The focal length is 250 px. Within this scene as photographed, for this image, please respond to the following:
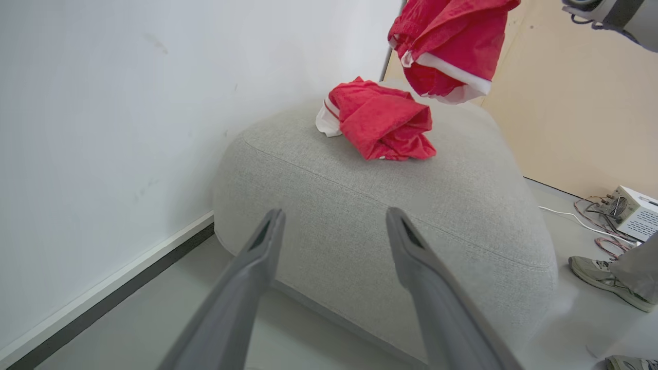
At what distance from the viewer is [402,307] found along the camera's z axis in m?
0.362

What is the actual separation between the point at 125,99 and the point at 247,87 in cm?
26.4

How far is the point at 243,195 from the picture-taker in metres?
0.416

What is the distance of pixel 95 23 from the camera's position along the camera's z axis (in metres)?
0.283

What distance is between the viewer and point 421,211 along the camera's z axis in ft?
1.126

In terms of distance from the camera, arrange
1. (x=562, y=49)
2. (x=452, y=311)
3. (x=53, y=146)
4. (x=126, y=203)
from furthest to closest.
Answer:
(x=562, y=49), (x=126, y=203), (x=53, y=146), (x=452, y=311)

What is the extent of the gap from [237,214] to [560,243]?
1259mm

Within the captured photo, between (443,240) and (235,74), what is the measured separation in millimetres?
503

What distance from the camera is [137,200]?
430 millimetres

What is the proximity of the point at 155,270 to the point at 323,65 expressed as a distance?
0.757 meters

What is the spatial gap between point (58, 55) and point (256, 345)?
507 millimetres

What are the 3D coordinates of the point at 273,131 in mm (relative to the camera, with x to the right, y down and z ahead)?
(-96, -109, 429)

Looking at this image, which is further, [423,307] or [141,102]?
[141,102]

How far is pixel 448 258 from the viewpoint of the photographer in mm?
324

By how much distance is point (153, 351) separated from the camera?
415 millimetres

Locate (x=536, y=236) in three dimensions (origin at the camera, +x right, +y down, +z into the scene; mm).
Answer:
(292, 58, 345)

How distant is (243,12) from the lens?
474 mm

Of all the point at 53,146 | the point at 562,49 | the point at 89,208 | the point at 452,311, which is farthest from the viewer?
the point at 562,49

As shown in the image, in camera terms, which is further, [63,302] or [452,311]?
[63,302]

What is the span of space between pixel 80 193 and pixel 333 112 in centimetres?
38.7

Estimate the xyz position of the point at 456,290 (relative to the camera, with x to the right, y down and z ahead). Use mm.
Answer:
(34, 26, 67)

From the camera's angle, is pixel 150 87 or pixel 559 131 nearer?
pixel 150 87

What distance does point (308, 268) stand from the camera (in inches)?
16.17
